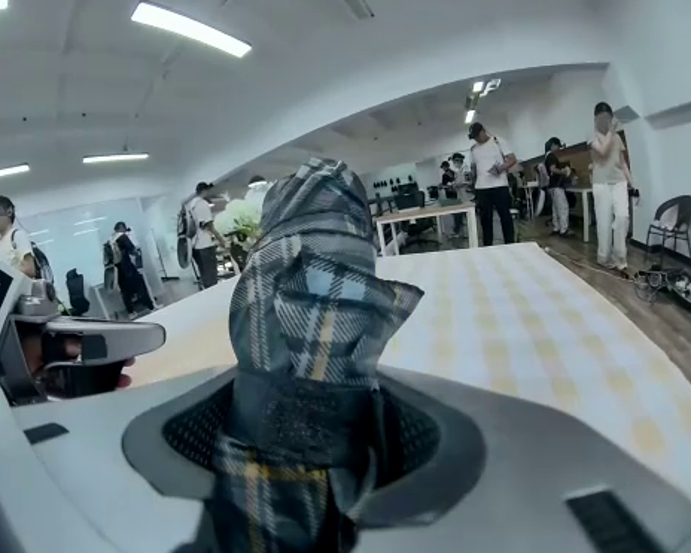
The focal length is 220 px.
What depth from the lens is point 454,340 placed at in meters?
0.348

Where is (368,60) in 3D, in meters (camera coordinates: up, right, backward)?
(2.723, 0.435, -2.181)

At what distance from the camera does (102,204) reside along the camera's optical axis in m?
2.836

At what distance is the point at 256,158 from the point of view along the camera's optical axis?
3354 millimetres

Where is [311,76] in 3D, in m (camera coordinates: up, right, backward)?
(2.828, -0.355, -2.475)

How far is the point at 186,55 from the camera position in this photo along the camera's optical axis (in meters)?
1.839

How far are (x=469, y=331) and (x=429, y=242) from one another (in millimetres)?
4334

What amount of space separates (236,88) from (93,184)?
11.743 ft

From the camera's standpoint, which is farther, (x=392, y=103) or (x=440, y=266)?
(x=392, y=103)

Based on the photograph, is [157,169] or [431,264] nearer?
[431,264]

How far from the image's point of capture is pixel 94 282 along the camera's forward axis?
279.4 centimetres

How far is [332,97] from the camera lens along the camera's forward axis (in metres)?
2.541

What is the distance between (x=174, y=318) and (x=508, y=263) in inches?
40.13

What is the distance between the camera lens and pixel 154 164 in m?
3.658

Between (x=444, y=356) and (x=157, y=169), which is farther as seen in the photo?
(x=157, y=169)

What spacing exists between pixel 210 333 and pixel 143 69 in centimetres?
423.0

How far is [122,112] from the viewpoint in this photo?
2.185 metres

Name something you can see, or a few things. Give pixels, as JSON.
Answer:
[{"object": "folded umbrella", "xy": [310, 285]}]
